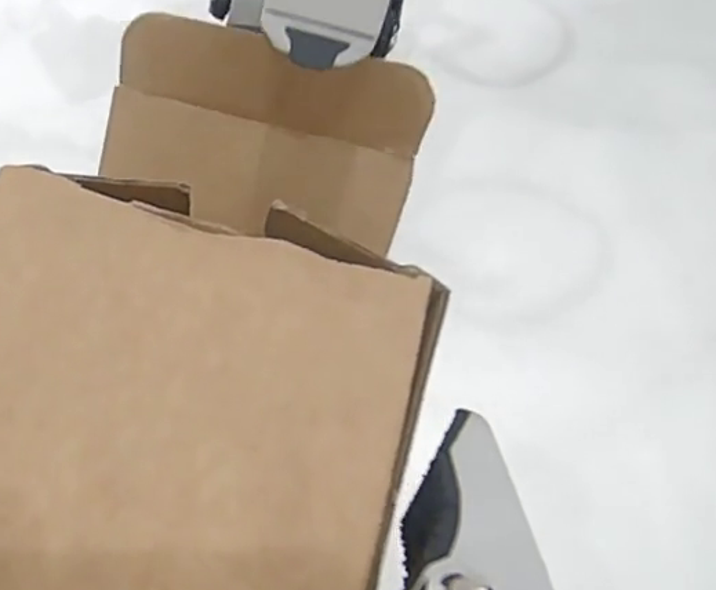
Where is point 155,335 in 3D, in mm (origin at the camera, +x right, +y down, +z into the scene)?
(-31, 6, 103)

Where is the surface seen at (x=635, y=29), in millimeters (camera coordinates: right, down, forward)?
(111, -109, 339)

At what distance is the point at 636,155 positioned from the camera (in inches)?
11.43

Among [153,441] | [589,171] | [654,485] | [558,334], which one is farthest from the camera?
[589,171]

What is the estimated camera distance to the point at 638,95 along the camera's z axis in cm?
31.2

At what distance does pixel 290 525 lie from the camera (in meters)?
0.092

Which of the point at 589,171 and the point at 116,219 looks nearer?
the point at 116,219

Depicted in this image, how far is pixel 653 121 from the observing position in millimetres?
304

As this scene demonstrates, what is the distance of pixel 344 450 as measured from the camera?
10.2 centimetres

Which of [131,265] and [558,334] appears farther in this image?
[558,334]

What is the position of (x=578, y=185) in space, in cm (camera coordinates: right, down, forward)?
(7.3, -3.7, 27.4)

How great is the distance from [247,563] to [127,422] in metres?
0.027

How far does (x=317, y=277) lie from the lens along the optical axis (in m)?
0.118

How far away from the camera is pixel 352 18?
5.55 inches

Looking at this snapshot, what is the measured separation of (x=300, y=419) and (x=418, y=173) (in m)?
0.172

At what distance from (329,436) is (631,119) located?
240 mm

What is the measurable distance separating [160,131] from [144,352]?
104mm

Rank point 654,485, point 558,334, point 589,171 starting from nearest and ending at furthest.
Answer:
1. point 654,485
2. point 558,334
3. point 589,171

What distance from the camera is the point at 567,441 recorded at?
0.687 feet

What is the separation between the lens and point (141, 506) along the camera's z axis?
0.086 metres

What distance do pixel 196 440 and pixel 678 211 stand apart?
8.97 inches

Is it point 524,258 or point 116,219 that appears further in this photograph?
point 524,258

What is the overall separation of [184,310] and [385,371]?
0.110 ft
